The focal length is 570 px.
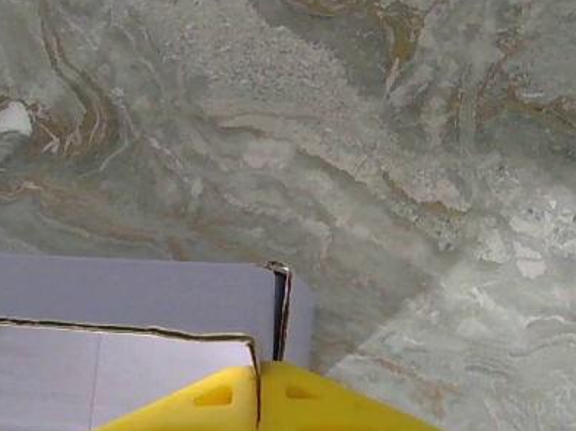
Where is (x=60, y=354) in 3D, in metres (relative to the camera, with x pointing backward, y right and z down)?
(-0.122, -0.049, 0.030)

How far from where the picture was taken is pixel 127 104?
11.02 inches

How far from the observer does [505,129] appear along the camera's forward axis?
264 millimetres

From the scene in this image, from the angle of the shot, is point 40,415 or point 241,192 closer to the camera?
point 40,415

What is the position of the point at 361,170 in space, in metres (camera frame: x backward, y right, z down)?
(-0.266, 0.034, -0.021)

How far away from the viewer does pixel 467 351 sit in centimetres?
25.1

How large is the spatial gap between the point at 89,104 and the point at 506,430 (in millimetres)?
242

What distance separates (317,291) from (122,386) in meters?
0.15

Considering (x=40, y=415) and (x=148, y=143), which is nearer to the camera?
(x=40, y=415)

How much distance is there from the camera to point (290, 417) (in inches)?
2.96

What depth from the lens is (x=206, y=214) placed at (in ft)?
0.88

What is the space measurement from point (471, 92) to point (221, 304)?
0.660 feet

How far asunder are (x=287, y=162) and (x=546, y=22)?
0.14 m

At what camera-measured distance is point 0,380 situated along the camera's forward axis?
4.81 inches

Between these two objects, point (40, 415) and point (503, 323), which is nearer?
point (40, 415)

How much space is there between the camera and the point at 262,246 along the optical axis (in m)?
0.27

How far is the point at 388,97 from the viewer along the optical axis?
271 mm
